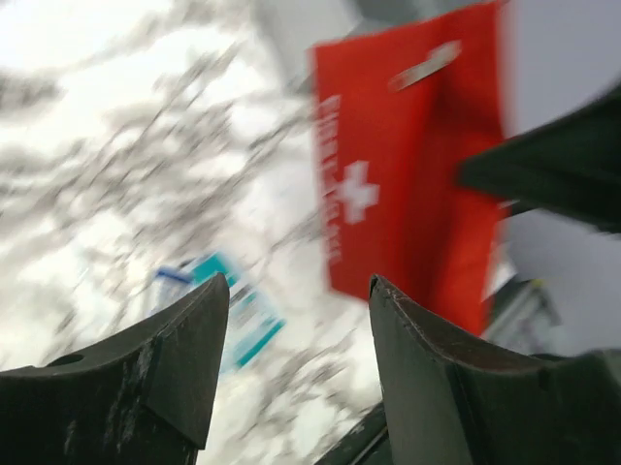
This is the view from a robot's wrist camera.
Input: Check: the red fabric first-aid pouch at pixel (408, 107) lies to the left of the end effector?
A. Yes
B. No
Output: B.
Input: The red fabric first-aid pouch at pixel (408, 107): how far in front of the fingers, along the direction the hand points?
A. 10cm
B. 2cm
C. 20cm
D. 5cm
Output: A.
